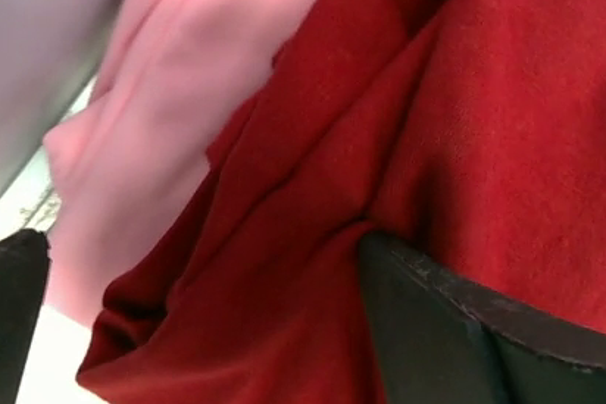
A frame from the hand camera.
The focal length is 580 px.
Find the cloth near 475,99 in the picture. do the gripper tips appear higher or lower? In the picture, the gripper tips appear lower than the cloth near 475,99.
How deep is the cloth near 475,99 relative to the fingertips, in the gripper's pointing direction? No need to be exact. About 1 cm, forward only.
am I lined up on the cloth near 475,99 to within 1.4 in no
